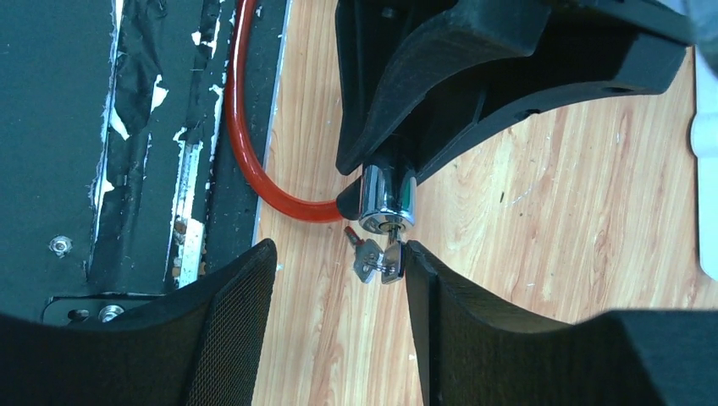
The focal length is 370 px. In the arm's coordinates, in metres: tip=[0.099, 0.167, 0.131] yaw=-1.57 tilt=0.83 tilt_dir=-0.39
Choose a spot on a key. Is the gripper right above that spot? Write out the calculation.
Key: pixel (367, 249)
Spot straight below the gripper: (289, 214)
Offset right in the image ≈ 0.017 m
Offset up in the image ≈ -0.005 m
Image right, in the arm's axes = (cos(yaw), sin(yaw)) = (cos(-1.57), sin(-1.57)) = (0.001, -1.000)
Image up, in the arm's axes = (-sin(yaw), cos(yaw)) = (1.000, 0.001)
Move = offset right × image right + offset up × image up = 0.017 × (0.001, -1.000) + (-0.005) × (1.000, 0.001) = (-0.005, -0.017) m
Goal = tip + move = (0.099, 0.167) + (-0.005, -0.017) = (0.094, 0.150) m
Distance to move = √((-0.005)² + (-0.017)²) = 0.018 m
Lined up (within 0.02 m)? 0.018 < 0.02, so yes
